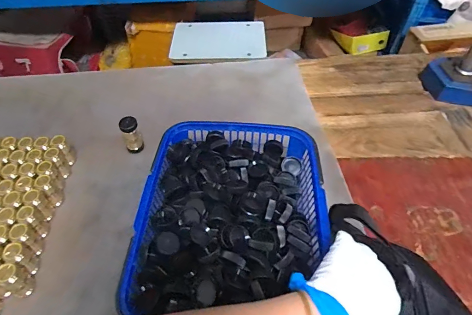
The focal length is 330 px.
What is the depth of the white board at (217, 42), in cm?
120.5
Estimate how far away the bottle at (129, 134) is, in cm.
66.1
